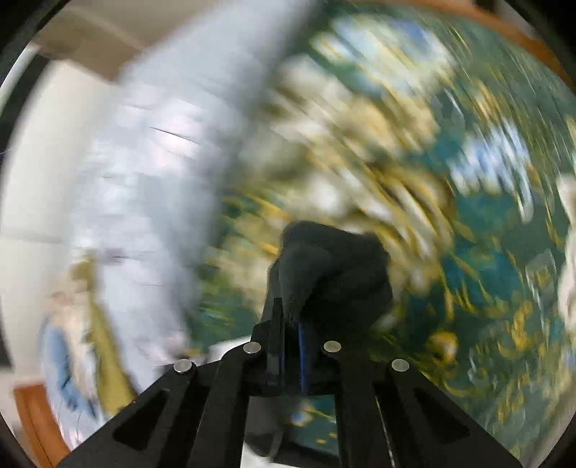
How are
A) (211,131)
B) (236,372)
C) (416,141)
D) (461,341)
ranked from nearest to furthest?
1. (236,372)
2. (461,341)
3. (416,141)
4. (211,131)

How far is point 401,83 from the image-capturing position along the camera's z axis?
0.198 metres

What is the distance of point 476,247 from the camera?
0.509 ft

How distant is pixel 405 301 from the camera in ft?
0.588

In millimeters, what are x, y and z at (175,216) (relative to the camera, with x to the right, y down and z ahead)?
(-130, -34, 231)

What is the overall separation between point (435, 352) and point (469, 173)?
183mm

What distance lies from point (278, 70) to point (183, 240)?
10.59 inches

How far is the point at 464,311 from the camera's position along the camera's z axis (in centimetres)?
15.4

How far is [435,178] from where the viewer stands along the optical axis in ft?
0.584

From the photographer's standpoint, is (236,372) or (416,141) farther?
(416,141)

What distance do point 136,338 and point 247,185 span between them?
28.7 centimetres

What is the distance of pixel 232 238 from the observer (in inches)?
10.19

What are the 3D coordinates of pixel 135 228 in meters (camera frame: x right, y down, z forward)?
(-0.211, -0.025, 0.254)

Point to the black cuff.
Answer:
[334,273]

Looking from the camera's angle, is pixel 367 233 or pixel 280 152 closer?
pixel 367 233

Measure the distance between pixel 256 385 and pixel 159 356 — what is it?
276 millimetres

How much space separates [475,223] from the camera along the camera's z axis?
0.517 ft

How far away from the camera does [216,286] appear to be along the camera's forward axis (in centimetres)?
26.1
